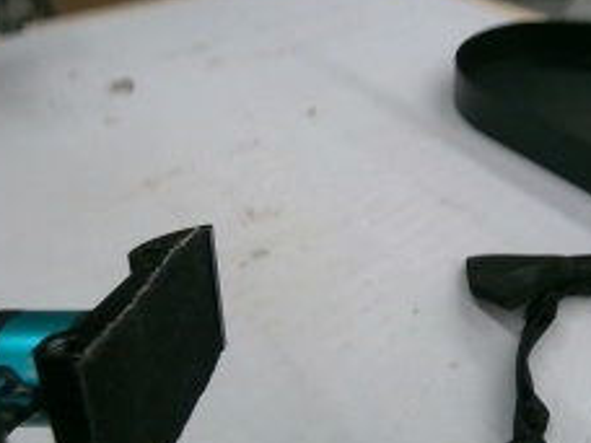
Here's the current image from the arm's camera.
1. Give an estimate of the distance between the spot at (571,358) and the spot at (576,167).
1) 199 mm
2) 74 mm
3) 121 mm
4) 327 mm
3
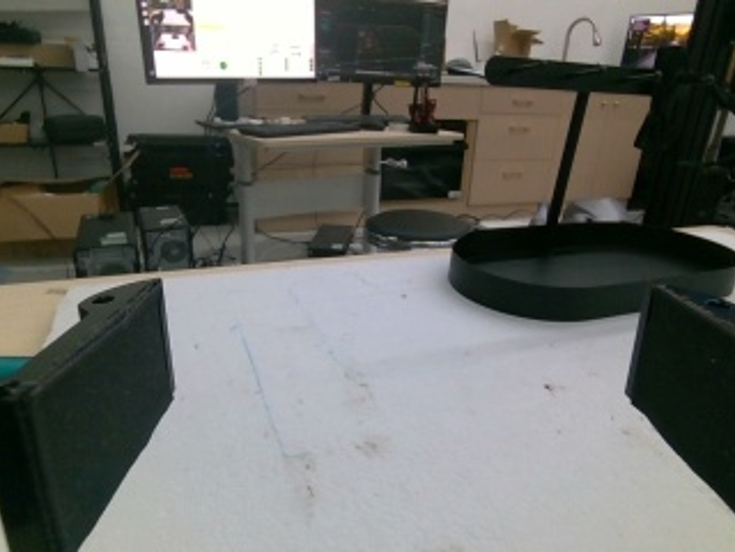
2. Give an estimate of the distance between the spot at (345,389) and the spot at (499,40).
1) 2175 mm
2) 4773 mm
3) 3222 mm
3
